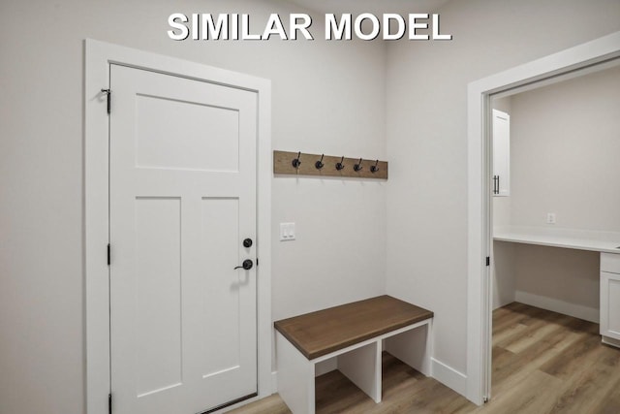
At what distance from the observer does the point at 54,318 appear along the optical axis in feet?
4.65

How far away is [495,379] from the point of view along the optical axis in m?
2.11

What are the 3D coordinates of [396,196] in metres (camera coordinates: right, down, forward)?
(0.72, -0.09, 2.45)

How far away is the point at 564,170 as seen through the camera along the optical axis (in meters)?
3.27

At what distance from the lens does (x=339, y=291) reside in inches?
90.3

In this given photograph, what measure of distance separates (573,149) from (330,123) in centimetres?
285

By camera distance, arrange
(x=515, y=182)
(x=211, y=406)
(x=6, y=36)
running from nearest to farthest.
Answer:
1. (x=6, y=36)
2. (x=211, y=406)
3. (x=515, y=182)

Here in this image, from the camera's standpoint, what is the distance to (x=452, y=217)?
2.02 meters

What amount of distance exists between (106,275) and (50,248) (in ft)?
0.87

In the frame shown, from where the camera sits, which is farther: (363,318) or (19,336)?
(363,318)

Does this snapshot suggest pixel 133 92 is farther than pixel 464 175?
No

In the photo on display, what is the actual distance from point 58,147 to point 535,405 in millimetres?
3029

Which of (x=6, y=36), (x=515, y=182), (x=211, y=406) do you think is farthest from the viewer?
(x=515, y=182)

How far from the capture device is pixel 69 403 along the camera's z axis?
145cm

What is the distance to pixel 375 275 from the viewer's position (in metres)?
2.49

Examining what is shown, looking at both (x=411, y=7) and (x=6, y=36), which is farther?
(x=411, y=7)

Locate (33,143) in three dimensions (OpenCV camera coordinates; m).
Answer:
(-1.28, -0.29, 1.36)

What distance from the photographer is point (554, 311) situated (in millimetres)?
3352

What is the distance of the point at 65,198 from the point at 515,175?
14.3 ft

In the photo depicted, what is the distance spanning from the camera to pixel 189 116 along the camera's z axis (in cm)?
168

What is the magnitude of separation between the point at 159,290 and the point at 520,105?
14.0ft

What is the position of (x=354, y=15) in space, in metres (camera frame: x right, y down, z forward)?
(0.33, -1.42, 2.19)

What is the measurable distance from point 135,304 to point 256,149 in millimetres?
1107
